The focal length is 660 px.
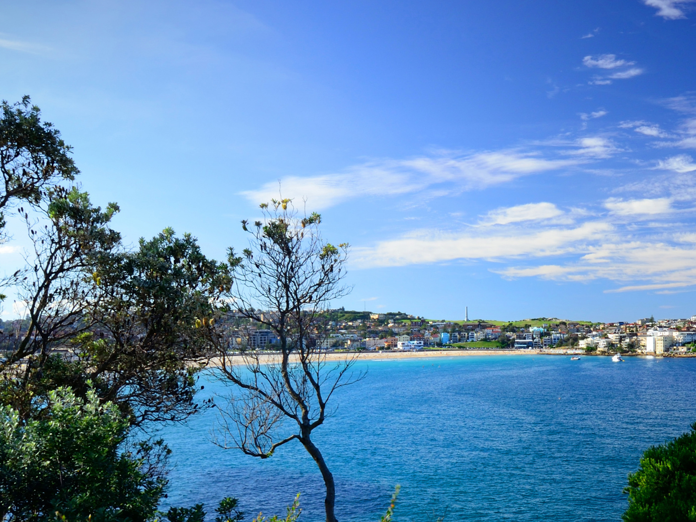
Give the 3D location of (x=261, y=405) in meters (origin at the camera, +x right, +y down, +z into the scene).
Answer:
(-2.26, 4.34, 20.49)

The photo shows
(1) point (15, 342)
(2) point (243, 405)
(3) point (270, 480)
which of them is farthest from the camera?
(3) point (270, 480)

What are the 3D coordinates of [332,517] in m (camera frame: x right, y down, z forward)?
(-0.26, 5.83, 14.98)

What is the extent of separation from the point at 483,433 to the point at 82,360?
4712 cm

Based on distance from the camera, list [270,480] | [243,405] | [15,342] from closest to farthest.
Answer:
[15,342]
[243,405]
[270,480]

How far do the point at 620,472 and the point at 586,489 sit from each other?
494 centimetres

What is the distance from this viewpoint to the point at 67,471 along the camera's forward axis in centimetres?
1092

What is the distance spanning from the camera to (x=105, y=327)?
17.7 meters

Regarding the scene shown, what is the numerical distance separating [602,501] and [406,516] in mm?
10833

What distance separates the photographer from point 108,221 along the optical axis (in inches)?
682

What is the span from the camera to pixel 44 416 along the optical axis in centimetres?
1280

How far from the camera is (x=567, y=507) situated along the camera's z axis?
107ft

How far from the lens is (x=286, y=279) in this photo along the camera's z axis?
1884 centimetres

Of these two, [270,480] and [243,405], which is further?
[270,480]

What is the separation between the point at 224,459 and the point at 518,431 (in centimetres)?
2488

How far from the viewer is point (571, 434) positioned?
53774 mm

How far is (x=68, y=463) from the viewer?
1114cm

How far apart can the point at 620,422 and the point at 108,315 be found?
5230cm

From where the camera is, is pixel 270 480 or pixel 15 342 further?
pixel 270 480

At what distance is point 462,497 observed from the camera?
36616 millimetres

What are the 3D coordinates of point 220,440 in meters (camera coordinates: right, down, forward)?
(-10.62, 16.65, 63.75)

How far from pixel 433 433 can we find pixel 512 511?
27994 millimetres
